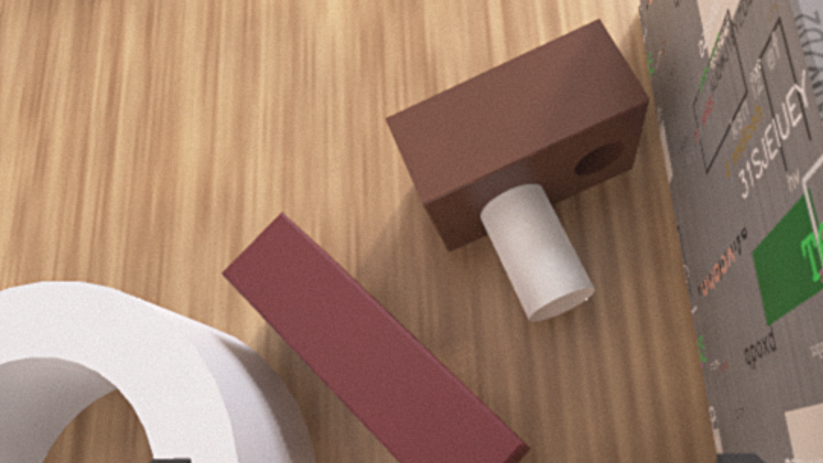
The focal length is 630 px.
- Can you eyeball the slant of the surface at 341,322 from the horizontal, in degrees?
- 0 degrees
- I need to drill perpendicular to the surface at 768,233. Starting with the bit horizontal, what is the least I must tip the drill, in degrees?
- 0 degrees
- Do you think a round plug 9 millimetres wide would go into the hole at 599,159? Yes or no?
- yes
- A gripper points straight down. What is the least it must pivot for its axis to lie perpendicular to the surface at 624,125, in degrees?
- 90 degrees
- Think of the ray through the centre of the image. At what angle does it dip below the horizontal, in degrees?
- 66 degrees
